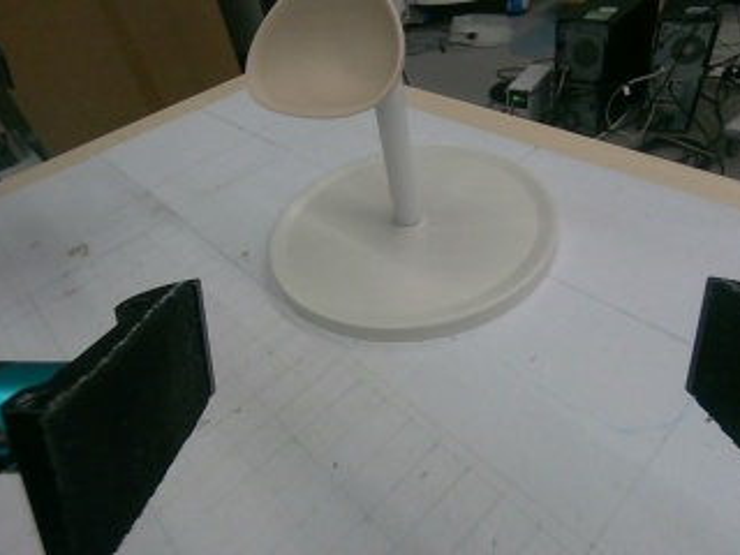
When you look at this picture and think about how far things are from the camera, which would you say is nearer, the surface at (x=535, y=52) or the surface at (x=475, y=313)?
the surface at (x=475, y=313)
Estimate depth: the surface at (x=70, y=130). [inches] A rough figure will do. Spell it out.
seventy-three inches
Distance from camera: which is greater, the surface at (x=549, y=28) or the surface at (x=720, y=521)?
the surface at (x=549, y=28)
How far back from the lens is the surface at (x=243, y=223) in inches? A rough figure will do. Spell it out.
seventeen inches
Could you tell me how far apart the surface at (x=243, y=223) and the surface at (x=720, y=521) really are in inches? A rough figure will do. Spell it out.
fourteen inches
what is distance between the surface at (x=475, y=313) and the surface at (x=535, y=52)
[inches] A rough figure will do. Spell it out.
ninety-four inches
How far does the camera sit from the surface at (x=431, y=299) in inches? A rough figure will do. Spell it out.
twelve inches
